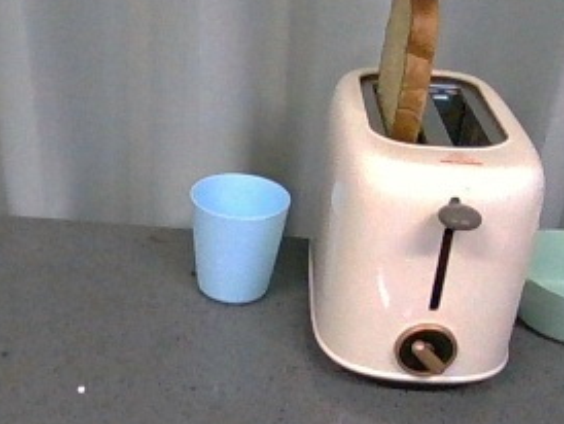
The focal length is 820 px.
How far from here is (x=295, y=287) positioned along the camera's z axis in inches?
27.15

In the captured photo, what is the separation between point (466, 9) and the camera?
0.71 meters

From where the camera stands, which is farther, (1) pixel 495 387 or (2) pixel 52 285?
(2) pixel 52 285

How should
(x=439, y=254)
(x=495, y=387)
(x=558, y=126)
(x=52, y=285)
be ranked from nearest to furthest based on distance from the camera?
(x=439, y=254), (x=495, y=387), (x=52, y=285), (x=558, y=126)

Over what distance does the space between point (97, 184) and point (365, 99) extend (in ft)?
0.90

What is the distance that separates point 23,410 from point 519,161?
0.35 metres

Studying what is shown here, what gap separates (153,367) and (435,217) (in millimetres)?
220

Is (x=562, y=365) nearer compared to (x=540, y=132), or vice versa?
(x=562, y=365)

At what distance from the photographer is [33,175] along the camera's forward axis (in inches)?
29.12

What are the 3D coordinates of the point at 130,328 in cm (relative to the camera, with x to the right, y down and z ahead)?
(-11.5, 8.8, 61.2)

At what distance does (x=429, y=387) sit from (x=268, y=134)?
0.927 feet

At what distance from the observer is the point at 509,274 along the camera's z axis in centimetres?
53.5

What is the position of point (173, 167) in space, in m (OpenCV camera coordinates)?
(-0.099, -0.039, 0.745)

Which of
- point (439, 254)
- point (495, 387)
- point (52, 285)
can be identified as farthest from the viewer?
point (52, 285)

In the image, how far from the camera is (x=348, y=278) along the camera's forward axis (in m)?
0.55

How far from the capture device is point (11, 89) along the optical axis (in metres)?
0.70

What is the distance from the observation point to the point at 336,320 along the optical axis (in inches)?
22.24

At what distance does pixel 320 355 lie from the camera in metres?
0.61

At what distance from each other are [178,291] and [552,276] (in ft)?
1.08

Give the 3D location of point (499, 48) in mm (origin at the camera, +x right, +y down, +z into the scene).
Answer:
(179, -135, 728)

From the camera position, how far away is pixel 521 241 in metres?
0.53

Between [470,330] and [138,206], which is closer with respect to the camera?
[470,330]

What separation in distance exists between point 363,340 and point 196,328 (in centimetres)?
13.6
